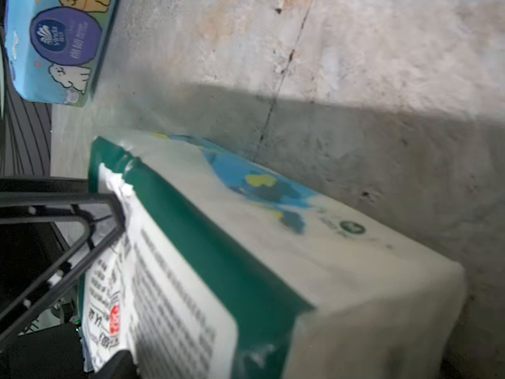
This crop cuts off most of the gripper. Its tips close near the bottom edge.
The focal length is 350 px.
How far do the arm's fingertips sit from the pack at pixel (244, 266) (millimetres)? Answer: 39
